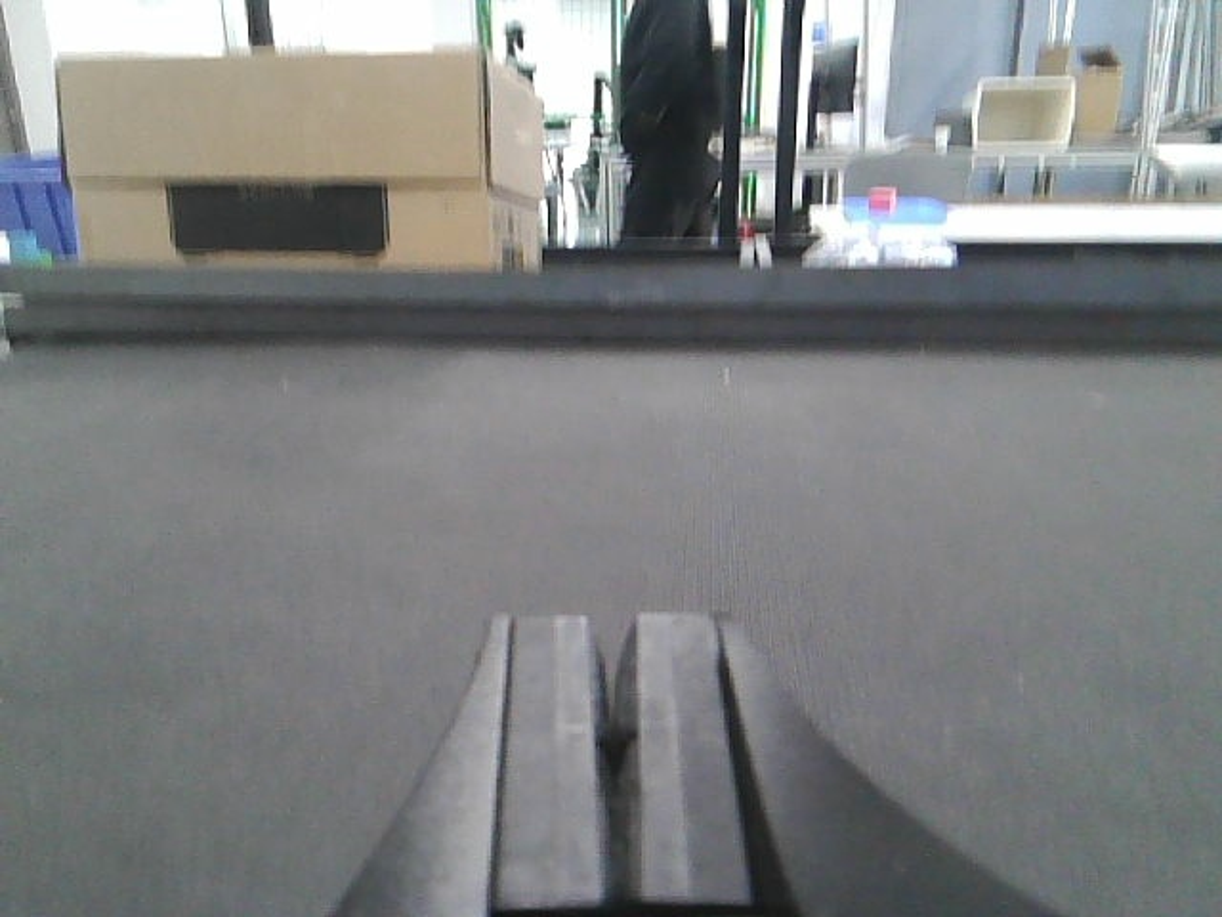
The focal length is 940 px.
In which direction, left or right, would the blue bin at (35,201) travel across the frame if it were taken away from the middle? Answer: Left.
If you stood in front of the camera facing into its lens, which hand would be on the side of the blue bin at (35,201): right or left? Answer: Right.
